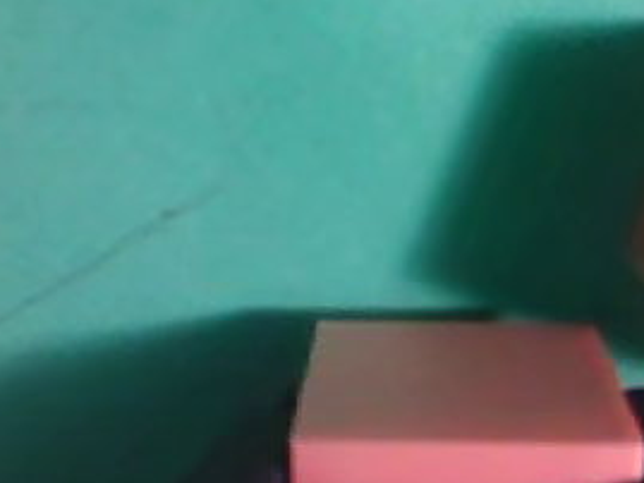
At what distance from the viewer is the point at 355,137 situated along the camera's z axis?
135mm

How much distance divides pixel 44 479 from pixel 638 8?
8.8 cm

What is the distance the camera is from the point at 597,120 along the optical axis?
0.133 meters

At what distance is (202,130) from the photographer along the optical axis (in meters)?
0.136

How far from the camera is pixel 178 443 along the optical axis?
14.4cm

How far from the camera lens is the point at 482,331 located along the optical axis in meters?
0.129

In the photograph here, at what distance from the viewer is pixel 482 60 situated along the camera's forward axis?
13.2 centimetres

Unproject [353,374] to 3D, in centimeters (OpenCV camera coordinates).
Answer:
(0.3, 1.3, 11.8)

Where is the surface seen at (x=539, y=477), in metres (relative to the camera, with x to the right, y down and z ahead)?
(0.018, 0.020, 0.100)

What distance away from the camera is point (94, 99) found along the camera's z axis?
13.5cm

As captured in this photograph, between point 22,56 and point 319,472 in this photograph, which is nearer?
point 319,472

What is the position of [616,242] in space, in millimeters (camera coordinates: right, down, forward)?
(34, 0, 136)

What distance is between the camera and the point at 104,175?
0.137m

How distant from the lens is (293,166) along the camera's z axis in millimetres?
136

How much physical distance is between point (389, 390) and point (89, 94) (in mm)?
50

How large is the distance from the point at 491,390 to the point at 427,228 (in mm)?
29

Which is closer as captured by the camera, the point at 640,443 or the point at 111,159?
the point at 640,443

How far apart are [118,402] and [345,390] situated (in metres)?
0.040

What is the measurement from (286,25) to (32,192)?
0.113ft

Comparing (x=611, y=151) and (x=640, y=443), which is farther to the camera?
(x=611, y=151)

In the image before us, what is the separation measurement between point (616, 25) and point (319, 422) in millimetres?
58
